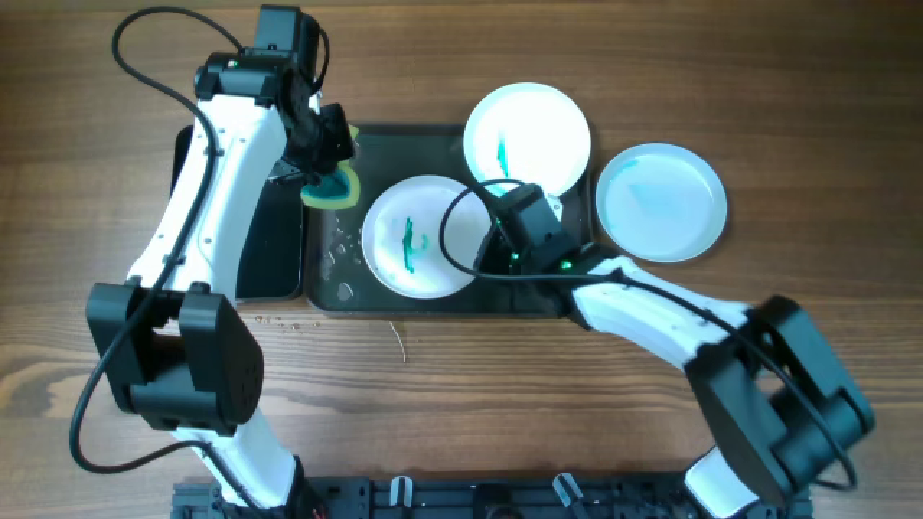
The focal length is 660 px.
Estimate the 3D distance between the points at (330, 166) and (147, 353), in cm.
32.7
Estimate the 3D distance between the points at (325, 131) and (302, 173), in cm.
5.5
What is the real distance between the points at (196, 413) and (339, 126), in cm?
36.5
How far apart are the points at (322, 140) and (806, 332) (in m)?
0.496
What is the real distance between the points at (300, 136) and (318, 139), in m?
0.044
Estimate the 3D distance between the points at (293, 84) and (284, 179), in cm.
19.8
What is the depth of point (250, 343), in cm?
49.3
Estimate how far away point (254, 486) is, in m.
0.622
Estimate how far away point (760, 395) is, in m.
0.449
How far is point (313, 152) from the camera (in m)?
0.703
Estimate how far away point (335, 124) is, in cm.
73.1
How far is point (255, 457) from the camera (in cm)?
59.5
